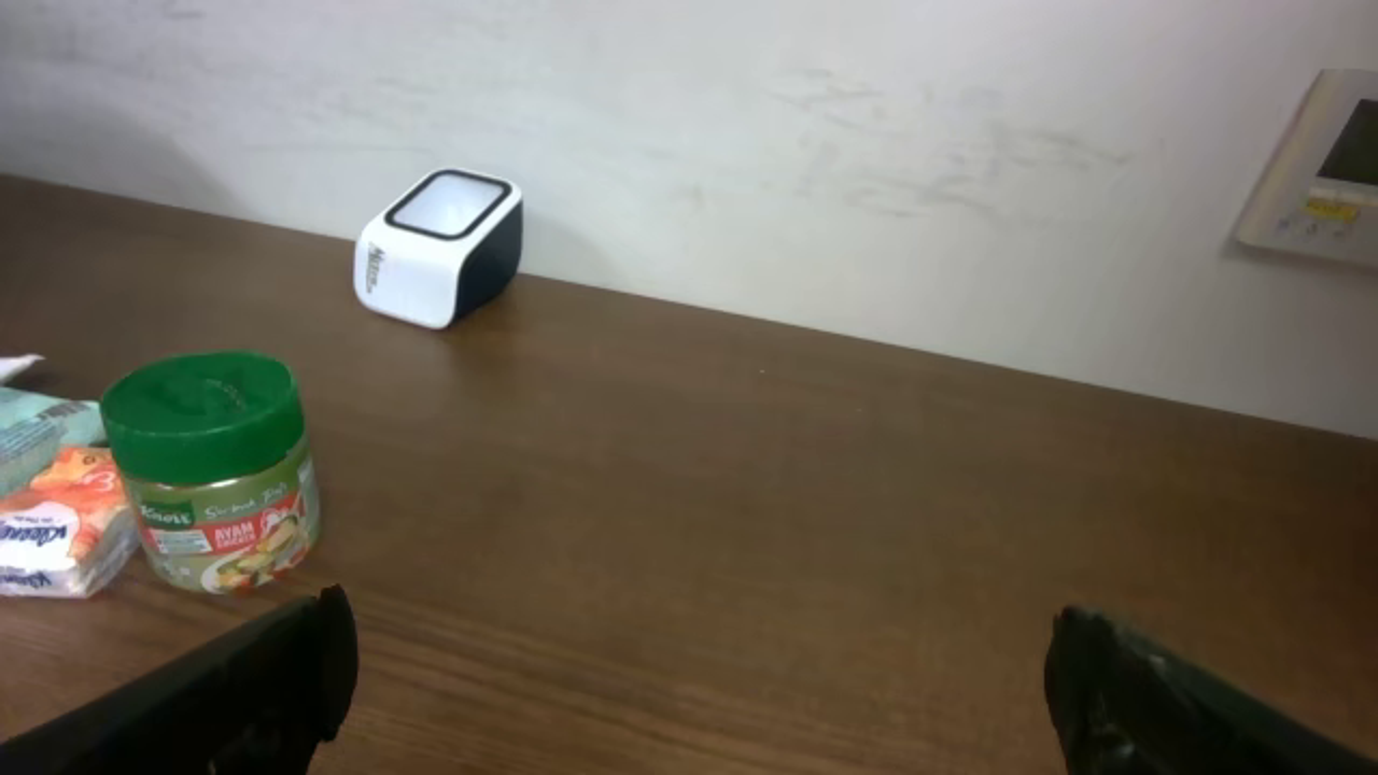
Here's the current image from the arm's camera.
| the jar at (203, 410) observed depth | 267 mm |
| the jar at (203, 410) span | 99 mm |
